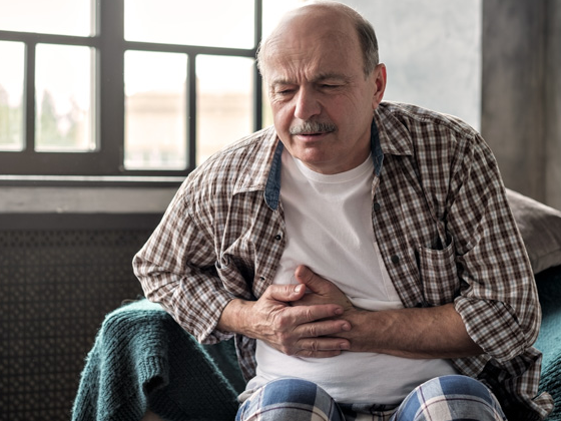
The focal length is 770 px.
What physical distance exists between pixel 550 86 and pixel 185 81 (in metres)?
1.51

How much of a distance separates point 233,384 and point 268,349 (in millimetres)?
280

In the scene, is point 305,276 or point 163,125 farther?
point 163,125

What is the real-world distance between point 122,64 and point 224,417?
1.75m

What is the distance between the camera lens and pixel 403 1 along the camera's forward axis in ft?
10.6

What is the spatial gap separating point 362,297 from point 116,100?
1769mm

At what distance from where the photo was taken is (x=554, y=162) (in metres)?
3.21

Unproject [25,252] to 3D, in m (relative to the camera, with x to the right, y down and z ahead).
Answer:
(-0.90, 0.15, 2.72)

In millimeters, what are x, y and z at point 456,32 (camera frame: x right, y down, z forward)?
(690, -698, 3061)

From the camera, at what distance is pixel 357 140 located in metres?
1.54

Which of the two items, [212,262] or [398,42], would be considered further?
[398,42]

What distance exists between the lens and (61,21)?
2979 millimetres

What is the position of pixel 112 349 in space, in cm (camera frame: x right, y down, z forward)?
(-36, 30, 166)

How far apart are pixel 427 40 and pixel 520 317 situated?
194cm

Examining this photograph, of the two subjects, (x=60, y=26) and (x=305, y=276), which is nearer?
(x=305, y=276)

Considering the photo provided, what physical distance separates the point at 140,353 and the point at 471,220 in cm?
72

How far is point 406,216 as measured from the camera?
1533 mm

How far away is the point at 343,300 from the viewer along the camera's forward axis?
1544 mm

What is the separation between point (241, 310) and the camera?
1.58 meters

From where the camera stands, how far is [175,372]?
1.66 m

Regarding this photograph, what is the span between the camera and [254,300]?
166cm
